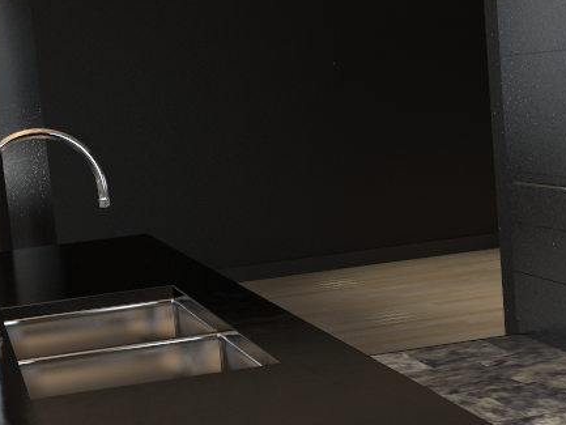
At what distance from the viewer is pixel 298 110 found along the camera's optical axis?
354 inches

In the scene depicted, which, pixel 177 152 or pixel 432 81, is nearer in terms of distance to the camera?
pixel 177 152

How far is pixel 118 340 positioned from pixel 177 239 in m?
6.06

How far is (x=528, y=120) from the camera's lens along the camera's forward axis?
5.30 meters

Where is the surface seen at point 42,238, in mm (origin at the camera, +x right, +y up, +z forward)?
(-1838, -199, 8697)

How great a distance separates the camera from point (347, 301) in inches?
310

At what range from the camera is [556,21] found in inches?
196

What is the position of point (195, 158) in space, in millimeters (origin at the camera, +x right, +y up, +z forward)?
(-668, 408, 8785)

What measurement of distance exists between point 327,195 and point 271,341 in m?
7.04

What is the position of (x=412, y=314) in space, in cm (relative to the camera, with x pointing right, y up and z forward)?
(79, -63, 730)

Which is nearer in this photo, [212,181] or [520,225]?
[520,225]

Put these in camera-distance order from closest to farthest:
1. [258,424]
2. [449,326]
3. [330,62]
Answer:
[258,424], [449,326], [330,62]

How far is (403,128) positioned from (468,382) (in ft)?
15.1

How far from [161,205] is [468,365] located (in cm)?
406

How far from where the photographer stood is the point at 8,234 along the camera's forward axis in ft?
16.5

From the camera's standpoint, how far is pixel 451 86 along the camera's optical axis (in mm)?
9350

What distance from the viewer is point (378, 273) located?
8.83 m

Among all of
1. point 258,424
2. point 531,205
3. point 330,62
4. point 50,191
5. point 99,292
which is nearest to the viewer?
point 258,424

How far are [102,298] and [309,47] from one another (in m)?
6.44

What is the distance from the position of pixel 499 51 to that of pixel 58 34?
398 centimetres

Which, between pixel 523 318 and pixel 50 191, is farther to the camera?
pixel 50 191

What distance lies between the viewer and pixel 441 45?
9.29 metres

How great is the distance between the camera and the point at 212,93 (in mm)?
8781
